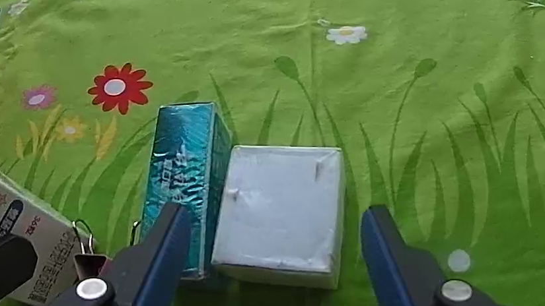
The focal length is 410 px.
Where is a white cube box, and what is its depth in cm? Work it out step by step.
Position in the image: (279, 231)
Edges: (221, 210), (341, 219)
Size in the image = sqrt((341 - 221)**2 + (219 - 210)**2) = 120 px
Actual size ~ 4.0 cm
Distance = focal length * actual size / size in the image = 410 * 4.0 / 120 = 13.7 cm
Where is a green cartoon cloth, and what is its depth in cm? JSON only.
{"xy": [532, 17], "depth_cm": 20.4}
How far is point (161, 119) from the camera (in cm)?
16.0
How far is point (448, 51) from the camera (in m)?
0.198
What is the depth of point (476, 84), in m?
0.184
